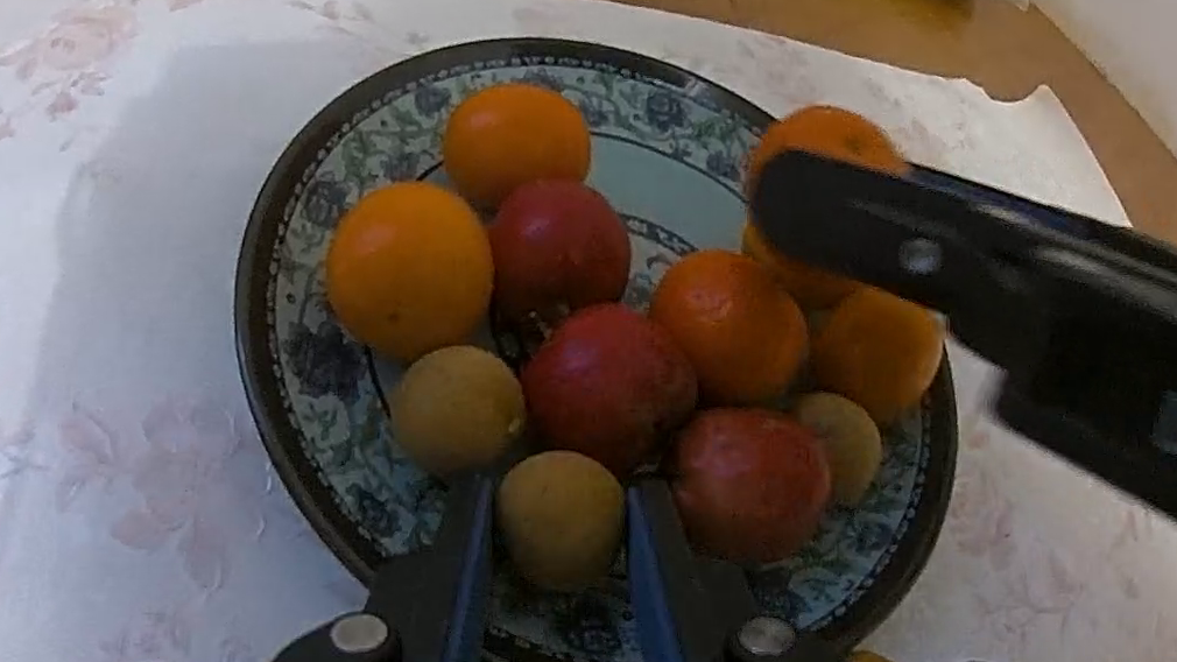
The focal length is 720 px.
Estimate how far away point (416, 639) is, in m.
0.080
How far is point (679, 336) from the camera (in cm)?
14.1
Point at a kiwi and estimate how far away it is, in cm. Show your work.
Location: (455, 410)
Edges: (392, 429), (521, 391)
Size in the image = sqrt((521 - 392)**2 + (429 - 391)**2) = 134 px
True size ~ 2.4 cm
Depth = focal length * true size / size in the image = 720 * 2.4 / 134 = 12.9 cm
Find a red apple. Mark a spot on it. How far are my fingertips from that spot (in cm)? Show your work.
Where the fingertips would meet: pixel (551, 501), depth ~ 13.1 cm
Red apple: pixel (611, 384), depth ~ 12.7 cm
Ahead = object depth - fingertip depth = 12.7 - 13.1 = -0.4 cm
Right of the fingertips ~ 1.1 cm
Down from the fingertips ~ -2.3 cm
Total distance = sqrt(ahead**2 + right**2 + down**2) = sqrt((-0.4)**2 + 1.1**2 + (-2.3)**2) = 2.6 cm
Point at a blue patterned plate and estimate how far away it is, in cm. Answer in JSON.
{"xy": [675, 141], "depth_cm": 20.8}
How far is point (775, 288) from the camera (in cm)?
14.6
